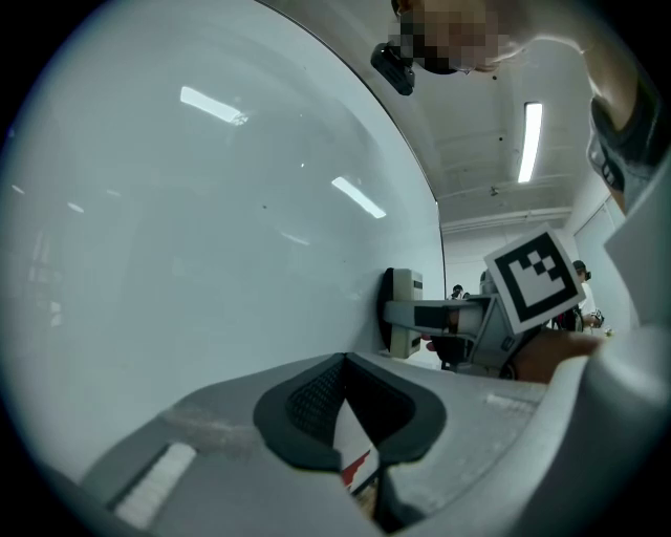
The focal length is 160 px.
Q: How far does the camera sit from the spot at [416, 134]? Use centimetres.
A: About 182.3 centimetres from the camera.
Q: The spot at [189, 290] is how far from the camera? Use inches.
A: That's 2.7 inches.
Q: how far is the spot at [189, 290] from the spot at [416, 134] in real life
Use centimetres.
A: Around 301.7 centimetres.
